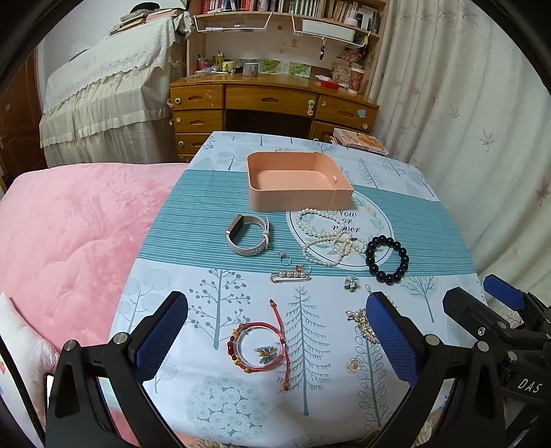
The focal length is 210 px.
How much is the distance from the wooden desk @ [272, 103] to the pearl pin @ [289, 276] (inches)?
roughly 40.0 inches
How far is the flower brooch @ [351, 283] away from the round pearl brooch @ [354, 365] (inches)?
roughly 4.4 inches
I wonder if the book @ [360, 140] is further away from the camera than the pearl pin @ [289, 276].
yep
How far away does the wooden desk @ [272, 103] sit from the point where this was shot (inches)?
roughly 38.2 inches
What's the distance from my viewpoint to the empty peach box @ [296, 181] (inches)?
roughly 16.4 inches
distance from camera to the flower brooch @ [351, 283] (inches)?
roughly 10.8 inches
The grey watch @ [247, 235] is how far from the camera (inches)?
roughly 12.5 inches
